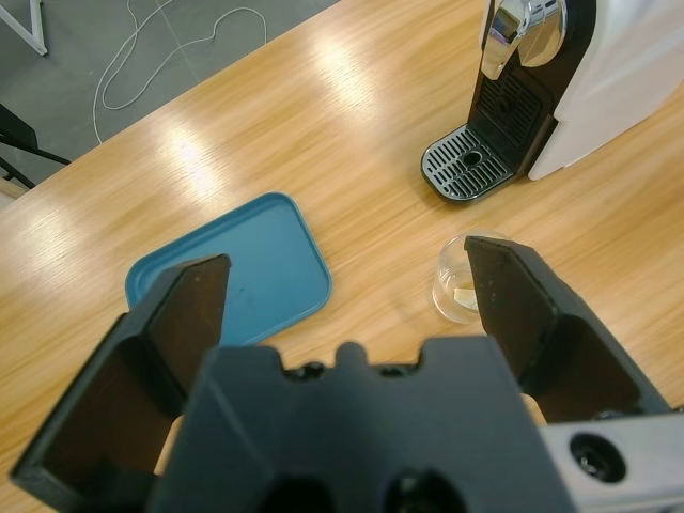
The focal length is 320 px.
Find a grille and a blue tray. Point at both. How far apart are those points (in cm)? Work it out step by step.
Grille: at (462, 168), depth ≈ 35.2 cm
Blue tray: at (279, 278), depth ≈ 37.6 cm
Difference in the image plane ≈ 24.2 cm
Depth difference = 37.6 - 35.2 = 2.4 cm
Distance = √(difference in the image plane² + depth difference²) = √(24.2² + 2.4²) = 24.3 cm
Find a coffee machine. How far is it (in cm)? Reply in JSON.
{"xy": [575, 70], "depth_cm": 21.5}
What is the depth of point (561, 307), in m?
0.07
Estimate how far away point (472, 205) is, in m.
0.36
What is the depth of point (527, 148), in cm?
30.0
